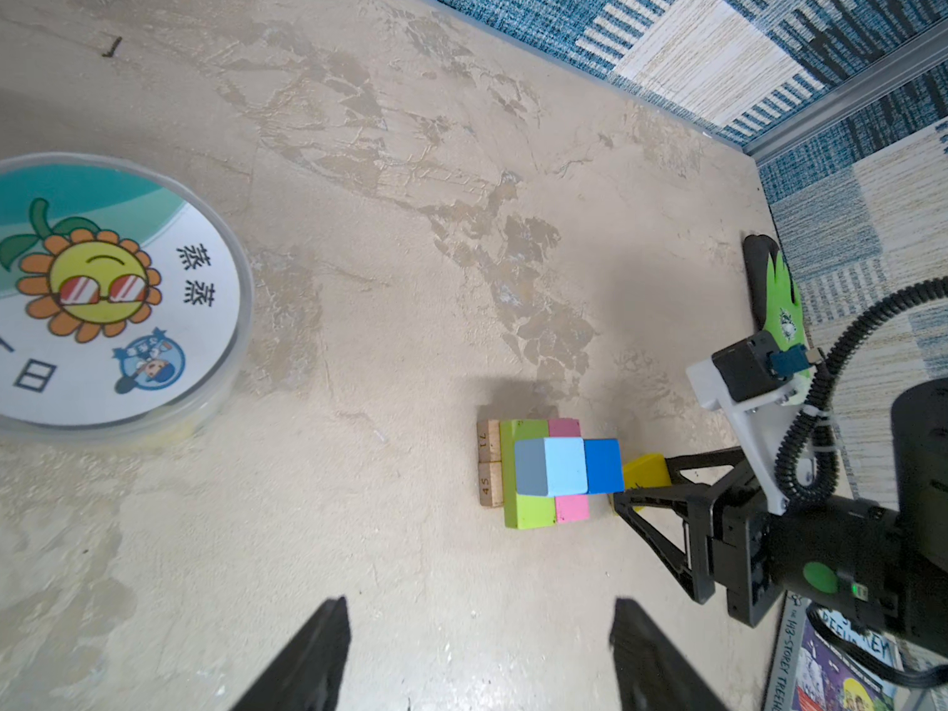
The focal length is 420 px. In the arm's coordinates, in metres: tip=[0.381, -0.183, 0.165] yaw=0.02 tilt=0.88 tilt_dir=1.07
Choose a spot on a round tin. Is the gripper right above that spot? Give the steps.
Round tin: pixel (68, 291)
Spot straight below the gripper: (324, 520)
Offset right in the image ≈ -0.095 m
Offset up in the image ≈ 0.070 m
Image right, in the arm's axes = (cos(yaw), sin(yaw)) = (cos(0.02), sin(0.02)) = (1.000, 0.020)
Image up, in the arm's axes = (-sin(yaw), cos(yaw)) = (-0.020, 1.000)
Move = offset right * image right + offset up * image up = -0.095 * (1.000, 0.020) + 0.070 * (-0.020, 1.000) = (-0.096, 0.068) m
Target = tip + move = (0.381, -0.183) + (-0.096, 0.068) = (0.285, -0.115) m
Length of the move = sqrt((-0.096)^2 + 0.068^2) = 0.118 m
Lined up (within 0.02 m)? 0.118 >= 0.02, so no
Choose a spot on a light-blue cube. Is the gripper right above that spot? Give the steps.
Light-blue cube: pixel (559, 464)
Spot straight below the gripper: (324, 520)
Offset right in the image ≈ 0.113 m
Offset up in the image ≈ 0.026 m
Image right, in the arm's axes = (cos(yaw), sin(yaw)) = (cos(0.02), sin(0.02)) = (1.000, 0.020)
Image up, in the arm's axes = (-sin(yaw), cos(yaw)) = (-0.020, 1.000)
Move = offset right * image right + offset up * image up = 0.113 * (1.000, 0.020) + 0.026 * (-0.020, 1.000) = (0.112, 0.028) m
Target = tip + move = (0.381, -0.183) + (0.112, 0.028) = (0.493, -0.155) m
Length of the move = sqrt(0.112^2 + 0.028^2) = 0.115 m
Lined up (within 0.02 m)? 0.115 >= 0.02, so no
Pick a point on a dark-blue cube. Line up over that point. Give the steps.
Dark-blue cube: pixel (603, 464)
Spot straight below the gripper: (324, 520)
Offset right in the image ≈ 0.148 m
Offset up in the image ≈ 0.025 m
Image right, in the arm's axes = (cos(yaw), sin(yaw)) = (cos(0.02), sin(0.02)) = (1.000, 0.020)
Image up, in the arm's axes = (-sin(yaw), cos(yaw)) = (-0.020, 1.000)
Move = offset right * image right + offset up * image up = 0.148 * (1.000, 0.020) + 0.025 * (-0.020, 1.000) = (0.147, 0.028) m
Target = tip + move = (0.381, -0.183) + (0.147, 0.028) = (0.528, -0.155) m
Length of the move = sqrt(0.147^2 + 0.028^2) = 0.150 m
Lined up already (within 0.02 m)? 0.150 >= 0.02, so no
